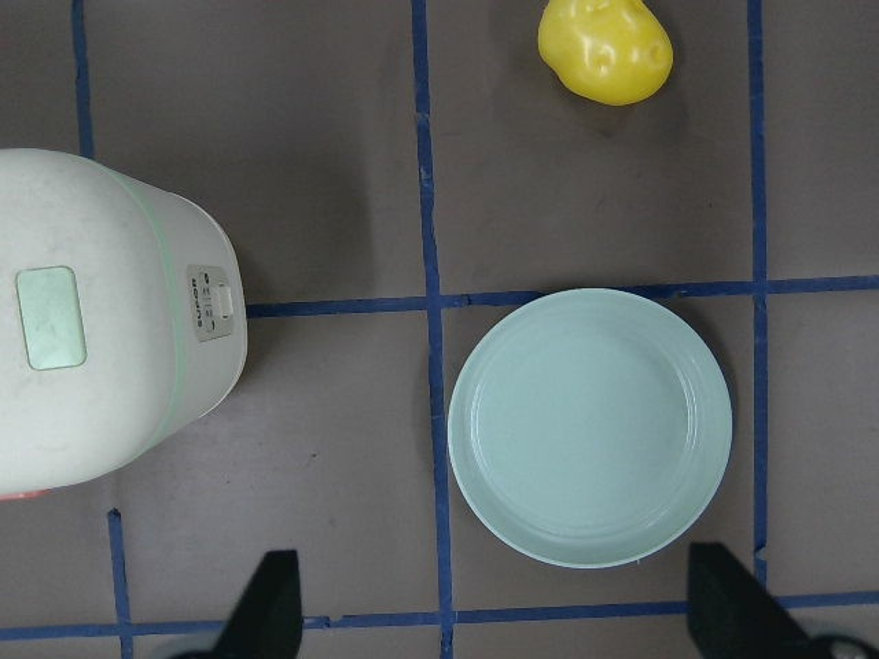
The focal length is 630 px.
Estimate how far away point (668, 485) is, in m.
0.465
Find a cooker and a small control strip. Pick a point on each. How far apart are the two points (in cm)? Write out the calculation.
Cooker: pixel (96, 345), depth ≈ 28.8 cm
Small control strip: pixel (210, 306), depth ≈ 36.4 cm
Difference in the image plane ≈ 3.1 cm
Depth difference = 36.4 − 28.8 = 7.6 cm
Distance = √(difference in the image plane² + depth difference²) = √(3.1² + 7.6²) = 8.2 cm
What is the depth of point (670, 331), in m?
0.447
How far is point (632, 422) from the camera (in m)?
0.462
